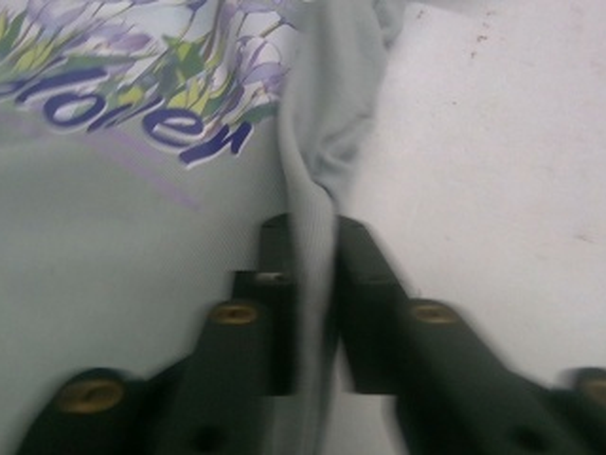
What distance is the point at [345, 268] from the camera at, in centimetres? 8.4 centimetres
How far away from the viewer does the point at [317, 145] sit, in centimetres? 12.3 centimetres
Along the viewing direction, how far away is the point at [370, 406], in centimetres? 8.6 centimetres
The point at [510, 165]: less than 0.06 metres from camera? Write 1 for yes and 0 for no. 0
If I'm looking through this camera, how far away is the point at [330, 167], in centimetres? 11.9 centimetres
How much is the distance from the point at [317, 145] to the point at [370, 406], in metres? 0.072 metres
